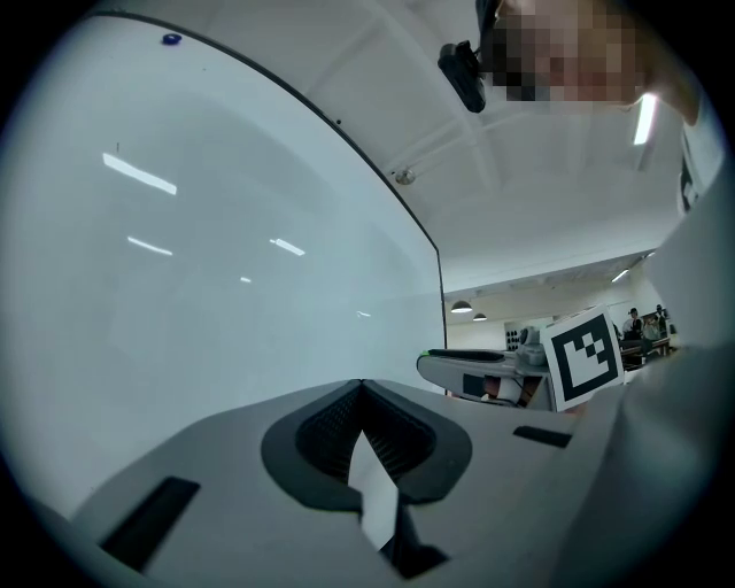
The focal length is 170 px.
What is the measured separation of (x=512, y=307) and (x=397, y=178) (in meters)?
5.296

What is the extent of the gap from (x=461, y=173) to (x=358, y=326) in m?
2.991

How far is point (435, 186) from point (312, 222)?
2.963 metres

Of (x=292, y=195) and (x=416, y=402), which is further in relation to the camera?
(x=292, y=195)

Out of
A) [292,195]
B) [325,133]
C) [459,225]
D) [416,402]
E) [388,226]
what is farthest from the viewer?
[459,225]

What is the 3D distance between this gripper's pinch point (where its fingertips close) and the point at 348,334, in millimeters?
100

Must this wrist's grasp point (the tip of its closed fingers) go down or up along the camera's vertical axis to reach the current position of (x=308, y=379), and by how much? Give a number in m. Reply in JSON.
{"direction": "down", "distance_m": 0.029}

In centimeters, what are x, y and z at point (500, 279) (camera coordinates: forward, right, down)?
(244.0, 220.0, -22.7)

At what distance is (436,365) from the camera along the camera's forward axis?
169mm

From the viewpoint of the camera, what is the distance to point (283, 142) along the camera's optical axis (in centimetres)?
15.7

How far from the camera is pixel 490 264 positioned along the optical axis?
2544mm

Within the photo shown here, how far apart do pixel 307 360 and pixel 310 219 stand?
5.88 inches

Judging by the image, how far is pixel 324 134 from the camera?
216mm

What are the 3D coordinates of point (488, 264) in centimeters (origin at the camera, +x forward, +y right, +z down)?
(256.8, 207.2, -48.8)

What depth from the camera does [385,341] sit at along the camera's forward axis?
0.266 meters

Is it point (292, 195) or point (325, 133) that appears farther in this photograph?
point (325, 133)

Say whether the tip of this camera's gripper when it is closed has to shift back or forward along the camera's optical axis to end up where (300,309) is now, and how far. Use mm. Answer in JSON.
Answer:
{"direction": "forward", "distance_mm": 49}

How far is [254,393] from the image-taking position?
11.1 centimetres

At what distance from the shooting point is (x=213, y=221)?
103mm

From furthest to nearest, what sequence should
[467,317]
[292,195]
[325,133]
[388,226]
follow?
[467,317], [388,226], [325,133], [292,195]

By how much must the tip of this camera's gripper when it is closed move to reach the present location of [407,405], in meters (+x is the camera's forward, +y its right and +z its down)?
(-0.040, 0.011, -0.002)

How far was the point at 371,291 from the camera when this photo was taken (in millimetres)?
255

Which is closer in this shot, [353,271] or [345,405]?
[345,405]

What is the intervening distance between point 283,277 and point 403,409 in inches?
5.51

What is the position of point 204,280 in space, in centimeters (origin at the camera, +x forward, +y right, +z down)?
(9.7, -11.5, -0.9)

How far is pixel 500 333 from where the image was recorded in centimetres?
461.6

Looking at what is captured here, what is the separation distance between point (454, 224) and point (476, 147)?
1.399m
